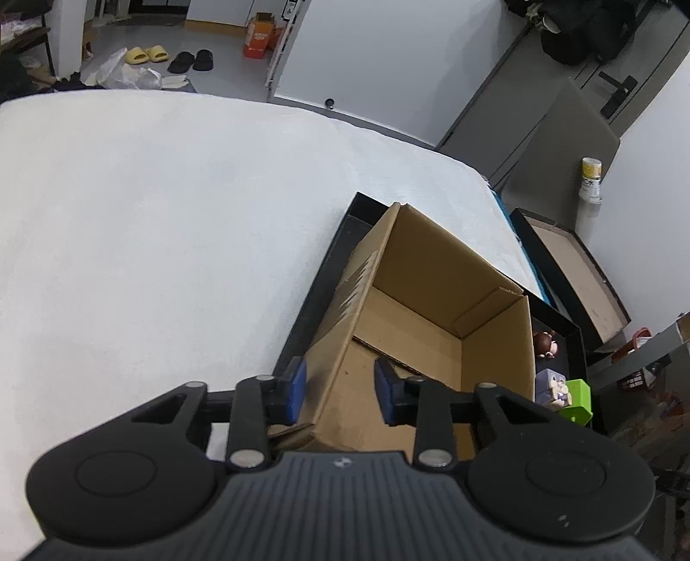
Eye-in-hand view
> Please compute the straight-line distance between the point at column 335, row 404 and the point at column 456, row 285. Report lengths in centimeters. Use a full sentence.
The distance from the point at column 335, row 404 to the point at column 456, row 285 is 16.0 cm.
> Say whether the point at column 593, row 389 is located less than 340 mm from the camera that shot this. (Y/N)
N
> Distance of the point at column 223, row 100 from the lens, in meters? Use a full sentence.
In camera coordinates, the point at column 223, row 100 has a depth of 0.434 m.
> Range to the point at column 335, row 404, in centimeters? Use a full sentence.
The distance from the camera to the point at column 335, row 404 is 23.6 cm.
